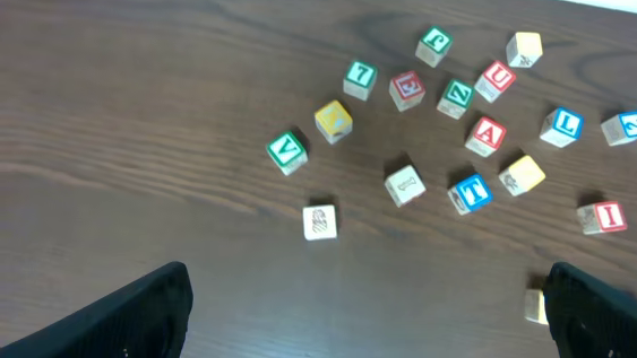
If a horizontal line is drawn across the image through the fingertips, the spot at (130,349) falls below it.
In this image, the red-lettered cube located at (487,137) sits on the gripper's right.
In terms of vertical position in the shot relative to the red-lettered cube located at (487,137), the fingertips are further down.
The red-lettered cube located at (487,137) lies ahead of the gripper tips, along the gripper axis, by 30 cm.
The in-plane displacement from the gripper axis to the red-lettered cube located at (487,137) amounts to 13 cm right and 9 cm down.
